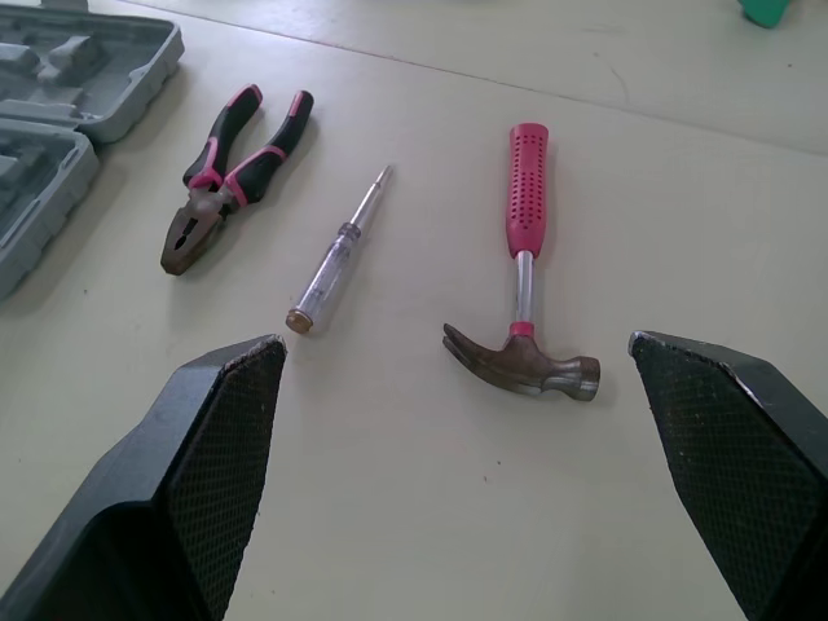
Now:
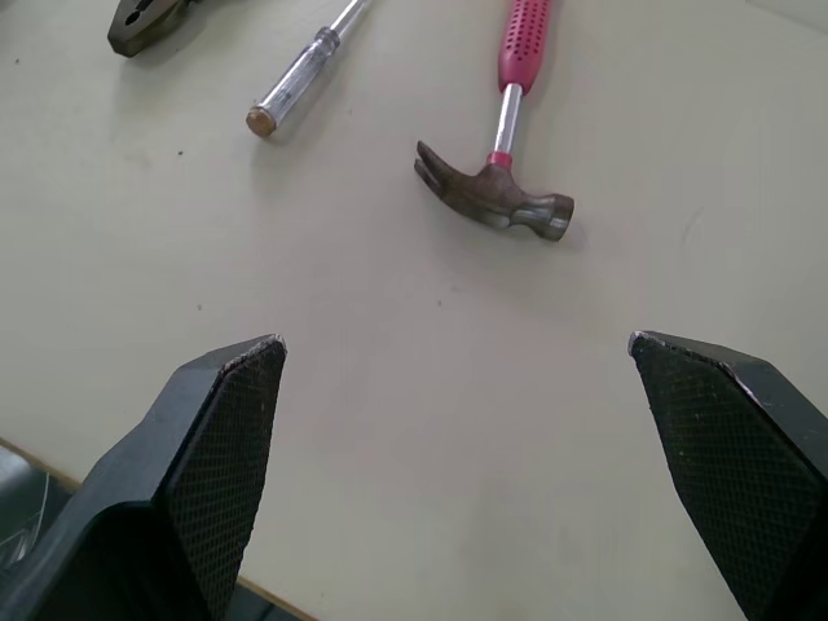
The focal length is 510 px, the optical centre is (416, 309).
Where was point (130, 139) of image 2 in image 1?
[182, 351]
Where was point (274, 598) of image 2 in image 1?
out of view
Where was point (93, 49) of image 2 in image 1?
[149, 273]
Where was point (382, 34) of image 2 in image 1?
[397, 220]
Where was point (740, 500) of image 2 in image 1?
on the gripper
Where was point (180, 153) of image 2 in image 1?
hidden
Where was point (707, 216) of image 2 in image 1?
hidden
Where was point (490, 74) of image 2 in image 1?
[501, 245]
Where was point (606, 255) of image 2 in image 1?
[638, 410]
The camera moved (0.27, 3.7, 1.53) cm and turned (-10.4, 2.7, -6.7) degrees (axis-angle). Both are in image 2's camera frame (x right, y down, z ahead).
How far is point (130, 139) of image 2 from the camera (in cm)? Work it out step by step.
In image 1: (182, 351)
Lens distortion: small
Corrected for the turn = (182, 351) rotated by (10.4, -2.7, 6.7) degrees = (153, 228)
Shift in y = 228 - 139 = 89 px
Pixels from centre = 228 - 309 = -81 px
Depth = (focal length * move down - pixels from centre * move ahead) / shift = (510 * 3.7 - (-81) * 1.53) / 89 = (1887 - (-123.93)) / 89 = 2010.93 / 89 = 22.6 cm
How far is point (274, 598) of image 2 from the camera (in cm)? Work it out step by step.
In image 1: out of view, so can't triangulate
Depth by eye ≈ 15.4 cm
